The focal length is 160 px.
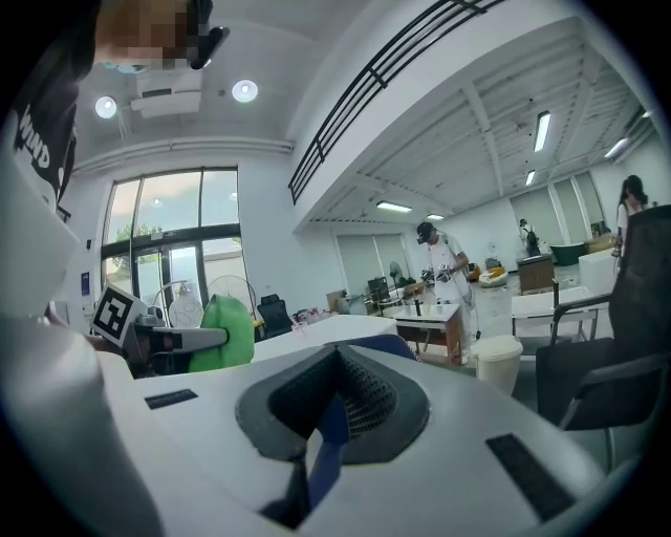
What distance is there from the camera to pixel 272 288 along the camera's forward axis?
3.304 m

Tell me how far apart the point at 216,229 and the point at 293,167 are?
2464mm

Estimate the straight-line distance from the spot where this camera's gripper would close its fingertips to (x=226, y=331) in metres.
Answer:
0.179

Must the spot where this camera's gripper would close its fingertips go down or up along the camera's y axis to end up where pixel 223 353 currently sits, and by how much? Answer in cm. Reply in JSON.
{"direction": "down", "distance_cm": 6.6}

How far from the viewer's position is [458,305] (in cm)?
138.7

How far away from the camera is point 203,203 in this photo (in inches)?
115.84

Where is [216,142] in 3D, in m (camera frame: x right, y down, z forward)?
(-2.881, -2.987, 2.615)

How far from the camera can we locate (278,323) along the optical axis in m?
2.552

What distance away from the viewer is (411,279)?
5.465 metres

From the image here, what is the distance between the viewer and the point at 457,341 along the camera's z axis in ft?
4.317

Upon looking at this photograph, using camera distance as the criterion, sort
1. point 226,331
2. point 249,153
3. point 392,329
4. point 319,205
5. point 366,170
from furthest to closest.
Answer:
point 249,153 > point 319,205 > point 366,170 > point 392,329 > point 226,331

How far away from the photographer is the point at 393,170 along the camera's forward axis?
2409mm

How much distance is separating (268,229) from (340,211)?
1750mm

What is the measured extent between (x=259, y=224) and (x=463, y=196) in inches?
224.86

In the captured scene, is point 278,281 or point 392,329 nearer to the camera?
point 392,329

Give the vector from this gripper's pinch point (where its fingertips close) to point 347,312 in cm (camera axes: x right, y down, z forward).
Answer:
(22.1, 94.4, 341.6)

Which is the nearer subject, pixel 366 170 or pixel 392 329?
pixel 392 329

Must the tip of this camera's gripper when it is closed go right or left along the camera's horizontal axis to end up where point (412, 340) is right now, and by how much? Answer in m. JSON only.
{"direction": "right", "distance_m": 0.848}

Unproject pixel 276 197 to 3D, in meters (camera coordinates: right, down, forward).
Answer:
(-1.531, -1.744, 3.609)

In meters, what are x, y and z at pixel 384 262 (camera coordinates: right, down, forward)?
(1.542, -0.178, 5.196)

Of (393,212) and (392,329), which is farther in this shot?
(393,212)

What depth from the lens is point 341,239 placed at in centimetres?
449.2

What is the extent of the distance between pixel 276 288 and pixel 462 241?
6104 millimetres

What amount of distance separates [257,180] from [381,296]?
438.7 centimetres

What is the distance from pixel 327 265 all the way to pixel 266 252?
1525 millimetres

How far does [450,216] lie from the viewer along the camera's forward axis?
16.461 ft

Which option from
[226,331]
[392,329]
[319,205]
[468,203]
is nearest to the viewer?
[226,331]
